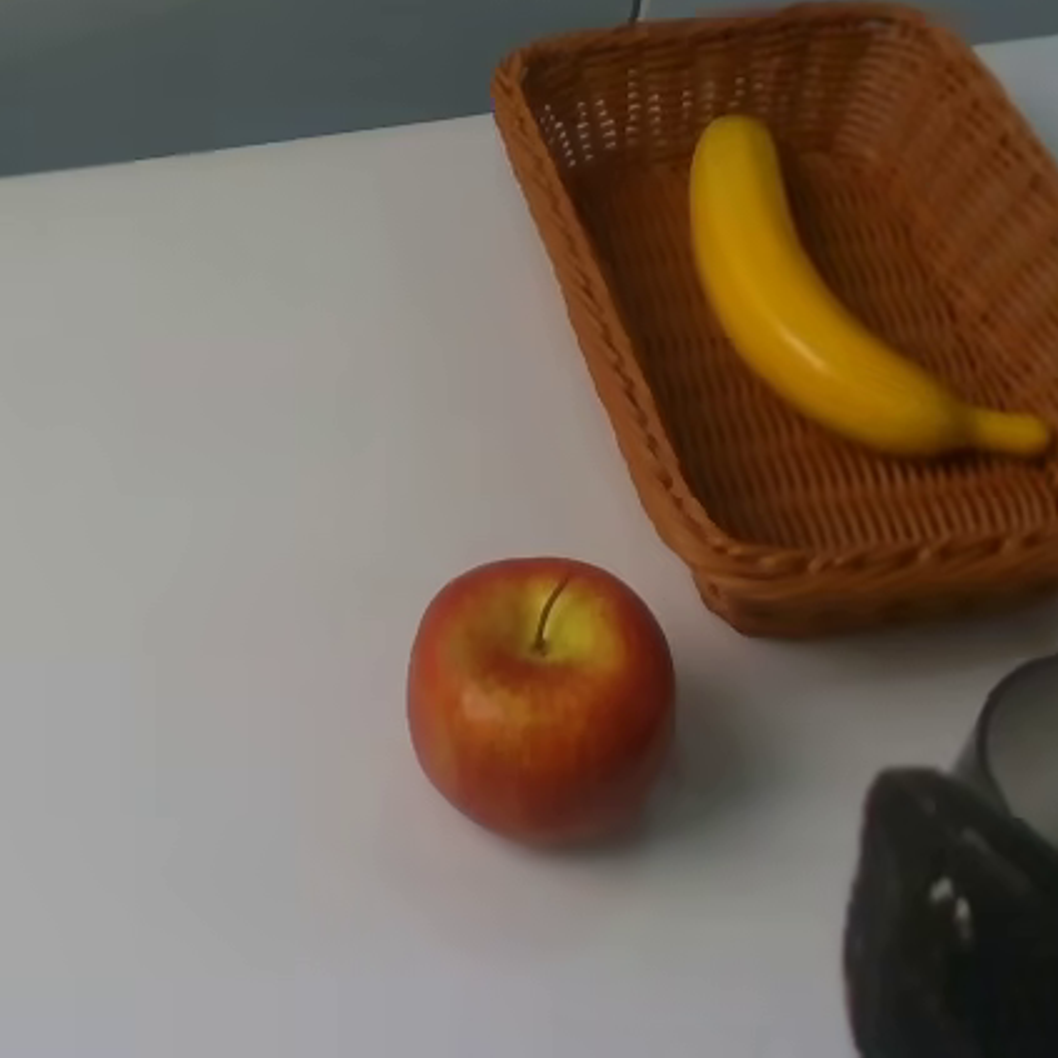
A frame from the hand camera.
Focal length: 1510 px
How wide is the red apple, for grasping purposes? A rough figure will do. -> 3 inches
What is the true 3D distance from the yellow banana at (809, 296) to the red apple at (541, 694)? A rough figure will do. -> 8 inches
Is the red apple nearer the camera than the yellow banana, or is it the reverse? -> the red apple
